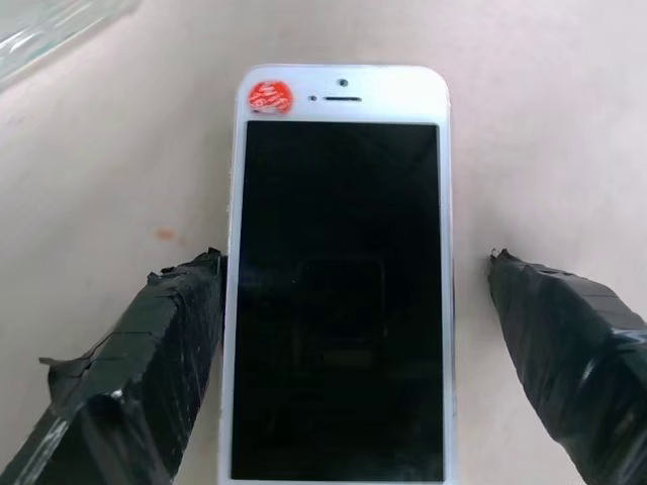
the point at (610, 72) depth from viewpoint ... 114 millimeters
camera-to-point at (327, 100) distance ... 100 millimeters
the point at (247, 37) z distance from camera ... 115 millimeters
